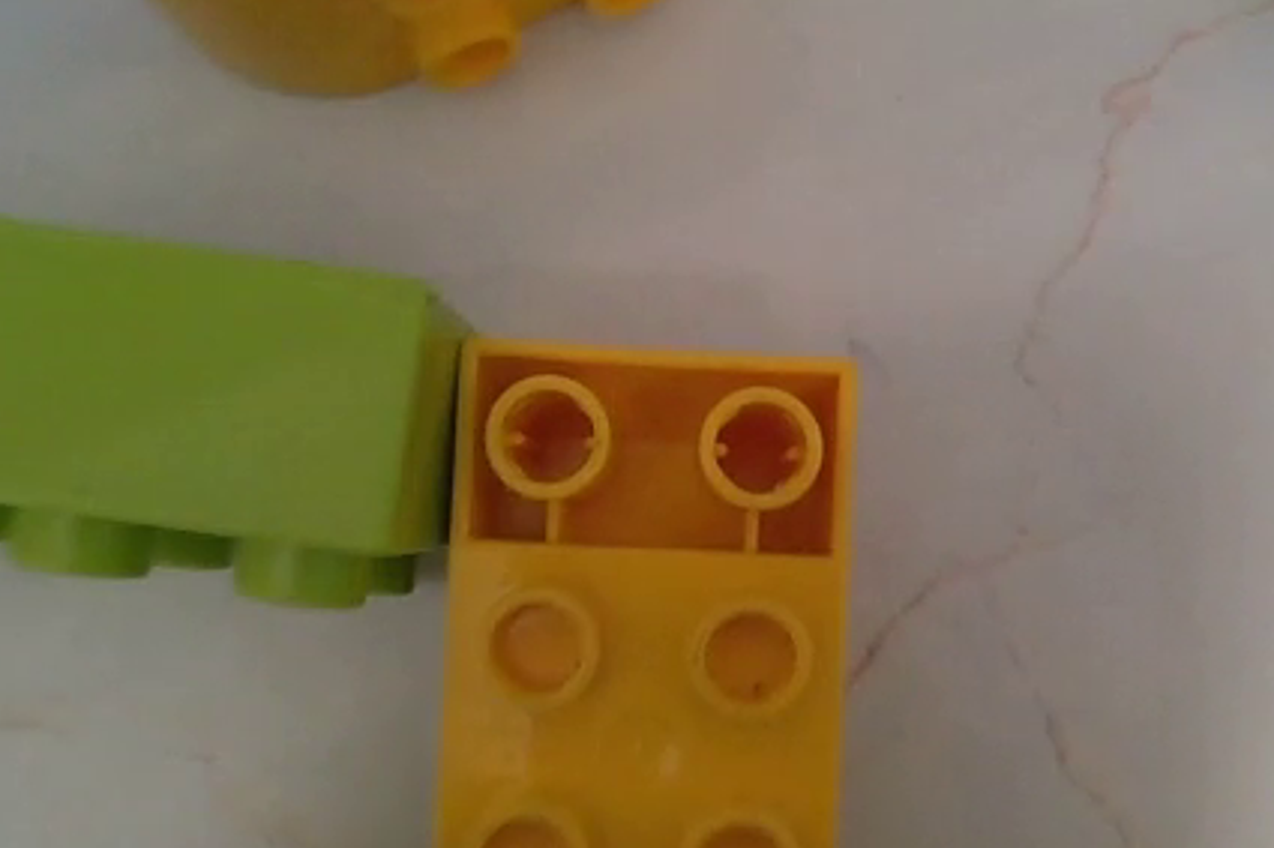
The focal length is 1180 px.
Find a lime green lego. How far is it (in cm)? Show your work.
Position in the image: (91, 403)
Edge pixels: (93, 574), (138, 241)
Span in pixels = √((138 − 93)² + (574 − 241)²) = 336 px
Physical span ≈ 2.4 cm
Depth = focal length × physical span ÷ span in pixels = 1180 × 2.4 ÷ 336 = 8.4 cm
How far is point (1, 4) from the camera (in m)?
0.109
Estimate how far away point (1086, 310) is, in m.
0.115
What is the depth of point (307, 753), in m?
0.109
